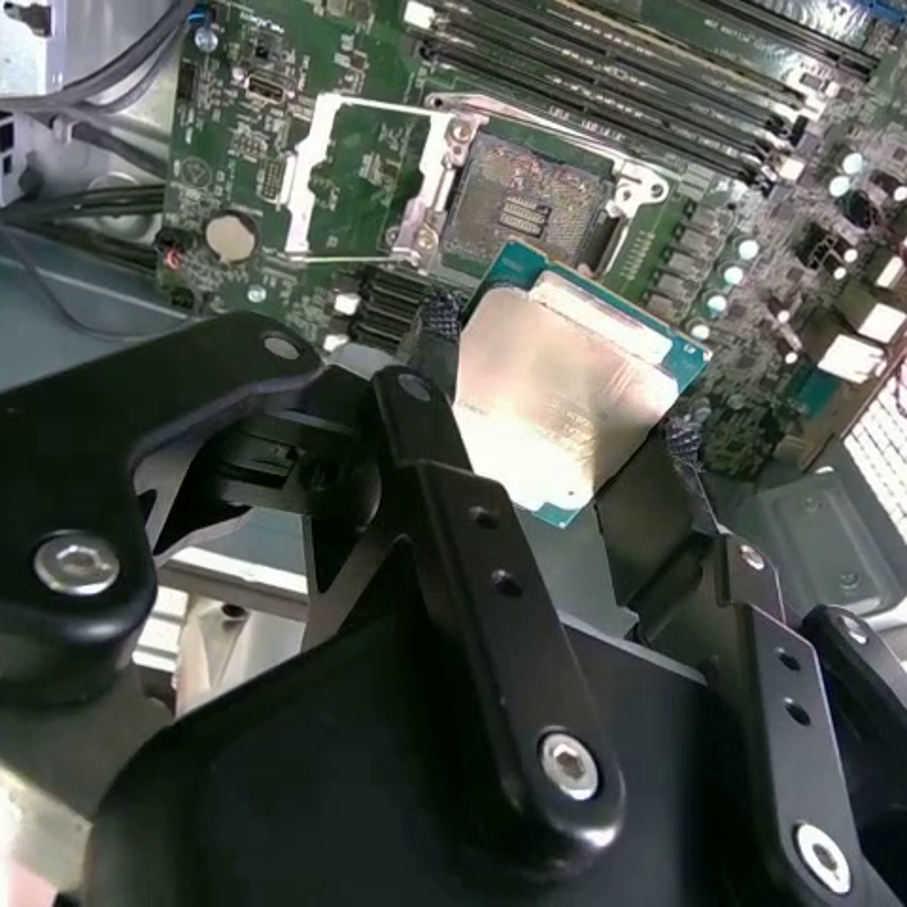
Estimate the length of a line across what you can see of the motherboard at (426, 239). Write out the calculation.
Physical size ≈ 30.4 cm
Edge pixels: (161, 239), (889, 239)
Size in pixels = 889 − 161 = 728 px
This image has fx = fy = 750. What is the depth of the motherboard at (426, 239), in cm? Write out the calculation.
Depth = focal length × physical size / size in pixels = 750 × 30.4 / 728 = 31.3 cm
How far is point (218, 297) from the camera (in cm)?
33.5
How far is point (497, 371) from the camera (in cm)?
14.6
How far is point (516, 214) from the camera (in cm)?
30.9
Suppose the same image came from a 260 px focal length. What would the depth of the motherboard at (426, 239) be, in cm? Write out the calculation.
Depth = focal length × physical size / size in pixels = 260 × 30.4 / 728 = 10.9 cm
